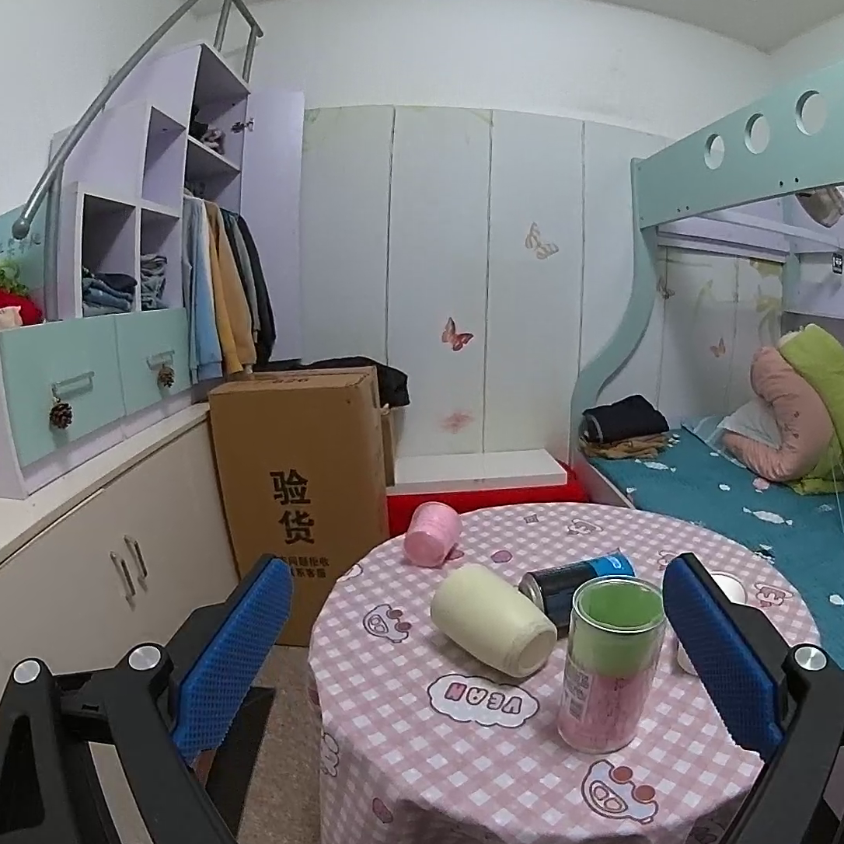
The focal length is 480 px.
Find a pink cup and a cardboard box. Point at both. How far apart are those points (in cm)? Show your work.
Pink cup: at (432, 534), depth: about 57.6 cm
Cardboard box: at (302, 483), depth: about 120.0 cm
Difference in the image plane: about 40.9 cm
Depth difference = 120.0 - 57.6 = 62.4 cm
Straight-line distance = sqrt(difference in the image plane^2 + depth difference^2) = sqrt(40.9^2 + 62.4^2) = 74.6 cm
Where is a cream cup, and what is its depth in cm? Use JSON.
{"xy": [493, 619], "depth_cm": 39.0}
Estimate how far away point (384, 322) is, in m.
1.82
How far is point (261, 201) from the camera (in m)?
1.55
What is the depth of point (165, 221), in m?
1.08
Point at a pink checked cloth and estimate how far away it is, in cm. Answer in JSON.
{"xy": [477, 763], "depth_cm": 29.4}
